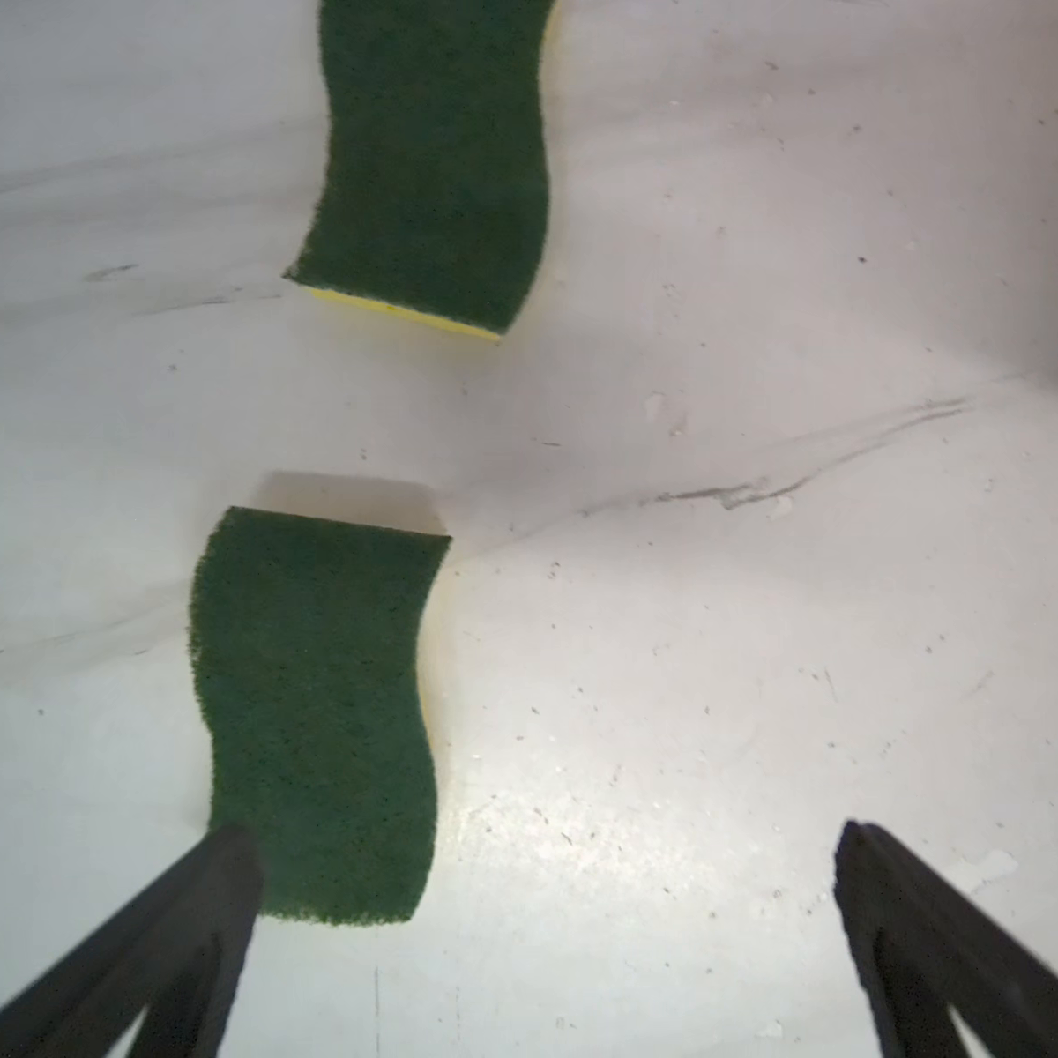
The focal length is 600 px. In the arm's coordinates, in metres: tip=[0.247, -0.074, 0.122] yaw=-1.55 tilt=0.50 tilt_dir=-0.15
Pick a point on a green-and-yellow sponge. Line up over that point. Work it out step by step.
Green-and-yellow sponge: pixel (319, 707)
Spot straight below the gripper: (527, 687)
Offset right in the image ≈ -0.061 m
Offset up in the image ≈ 0.001 m
Image right, in the arm's axes = (cos(yaw), sin(yaw)) = (cos(-1.55), sin(-1.55)) = (0.021, -1.000)
Image up, in the arm's axes = (-sin(yaw), cos(yaw)) = (1.000, 0.021)
Move = offset right · image right + offset up · image up = -0.061 · (0.021, -1.000) + 0.001 · (1.000, 0.021) = (0.000, 0.061) m
New position = tip + move = (0.247, -0.074) + (0.000, 0.061) = (0.247, -0.013) m
Distance to move = √(0.000² + 0.061²) = 0.061 m
Lined up already (within 0.02 m)? 0.061 ≥ 0.02, so no
